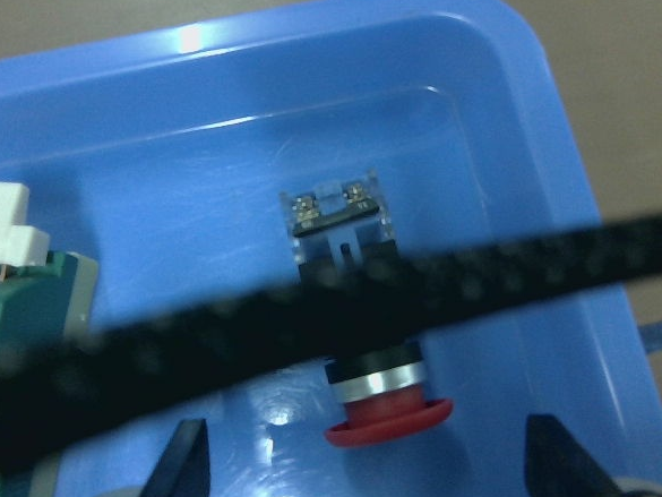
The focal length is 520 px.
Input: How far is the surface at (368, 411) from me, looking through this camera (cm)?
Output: approximately 15.1 centimeters
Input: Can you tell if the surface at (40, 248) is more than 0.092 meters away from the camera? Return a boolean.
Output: true
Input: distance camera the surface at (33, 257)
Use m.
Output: approximately 0.153 meters
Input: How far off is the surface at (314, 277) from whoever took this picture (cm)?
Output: approximately 15.5 centimeters
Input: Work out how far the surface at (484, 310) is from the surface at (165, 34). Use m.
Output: approximately 0.142 meters
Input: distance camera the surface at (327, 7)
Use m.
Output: approximately 0.176 meters
